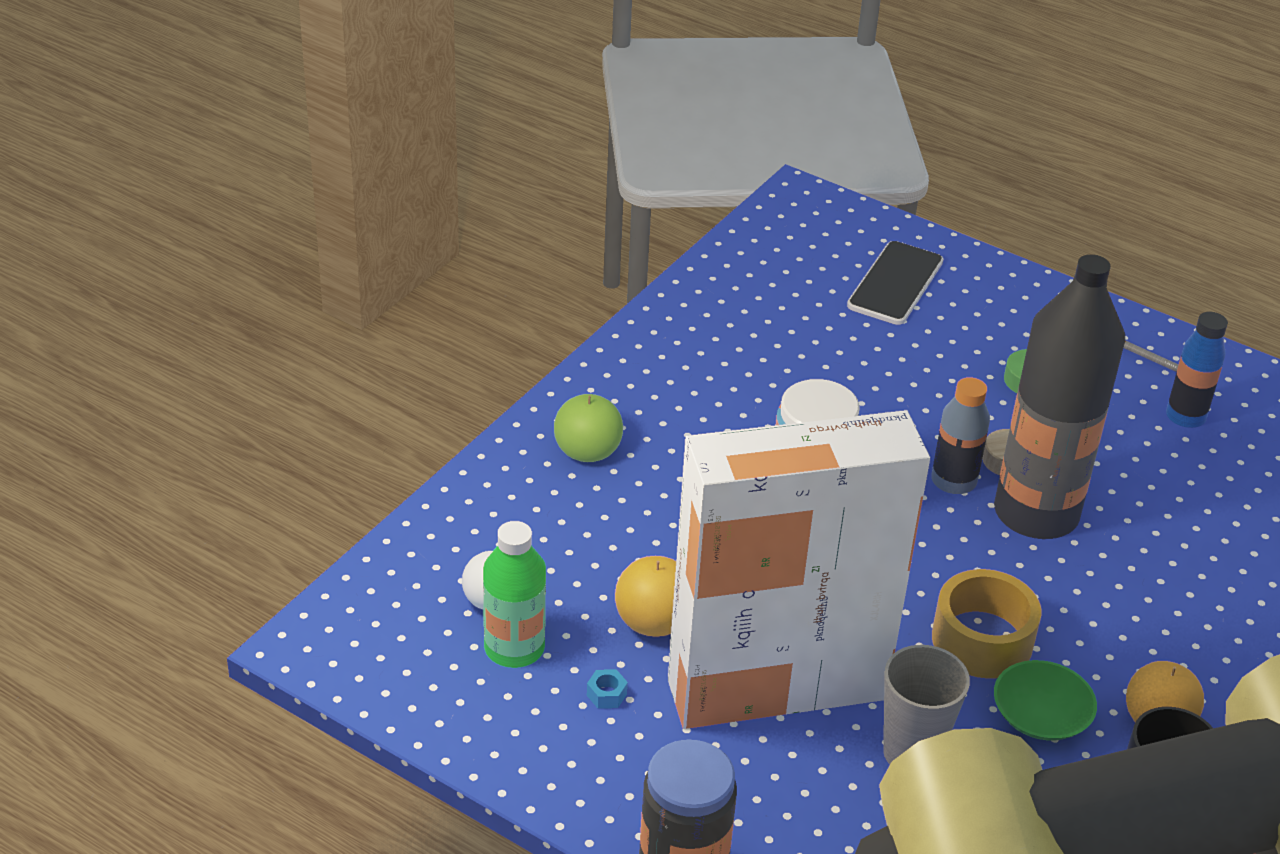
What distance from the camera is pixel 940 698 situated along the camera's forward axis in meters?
1.820

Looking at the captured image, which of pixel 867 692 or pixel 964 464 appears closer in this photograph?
pixel 867 692

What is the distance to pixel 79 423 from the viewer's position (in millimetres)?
3113

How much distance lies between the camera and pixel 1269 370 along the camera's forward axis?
2.274 meters

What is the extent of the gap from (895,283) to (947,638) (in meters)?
0.575

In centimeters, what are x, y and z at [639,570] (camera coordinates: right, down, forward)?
(0.0, 13.3, 190.2)

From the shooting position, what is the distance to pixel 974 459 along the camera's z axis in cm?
207.2

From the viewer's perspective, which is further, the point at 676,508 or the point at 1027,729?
the point at 676,508

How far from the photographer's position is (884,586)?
178.0cm

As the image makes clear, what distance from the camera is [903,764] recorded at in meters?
1.347

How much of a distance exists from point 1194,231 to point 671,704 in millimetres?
2077

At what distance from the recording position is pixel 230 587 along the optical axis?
286.7 cm

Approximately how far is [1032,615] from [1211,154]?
84.05 inches

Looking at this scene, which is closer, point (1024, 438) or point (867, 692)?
point (867, 692)

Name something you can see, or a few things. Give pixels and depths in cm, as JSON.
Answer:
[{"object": "phone", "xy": [895, 282], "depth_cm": 235.5}]

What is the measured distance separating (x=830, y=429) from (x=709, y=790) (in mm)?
316

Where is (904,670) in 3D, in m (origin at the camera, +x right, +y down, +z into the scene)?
(0.234, 0.215, 1.809)

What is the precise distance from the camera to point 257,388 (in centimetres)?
319.2
